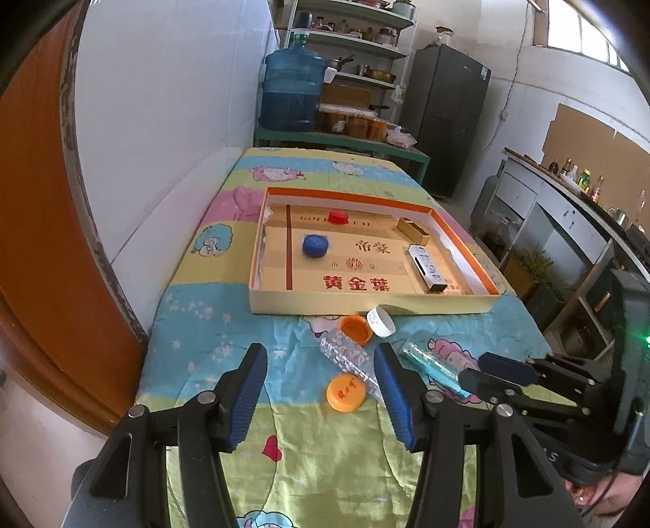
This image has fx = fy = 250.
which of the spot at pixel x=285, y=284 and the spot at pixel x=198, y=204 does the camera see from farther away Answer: the spot at pixel x=198, y=204
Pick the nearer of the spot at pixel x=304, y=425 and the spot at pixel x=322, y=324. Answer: the spot at pixel x=304, y=425
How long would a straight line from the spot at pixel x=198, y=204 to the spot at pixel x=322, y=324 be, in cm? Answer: 26.9 cm
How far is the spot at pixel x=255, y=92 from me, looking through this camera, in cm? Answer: 70.5 cm
